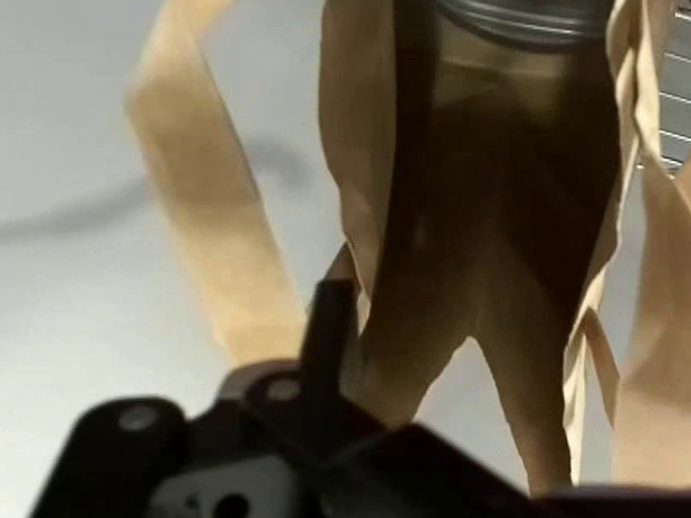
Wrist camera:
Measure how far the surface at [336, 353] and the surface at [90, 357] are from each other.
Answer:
I get 0.432 meters.
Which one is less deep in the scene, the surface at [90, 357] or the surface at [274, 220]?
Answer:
The closer one is the surface at [90, 357].
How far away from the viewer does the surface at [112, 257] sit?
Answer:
Roughly 0.589 meters from the viewpoint.
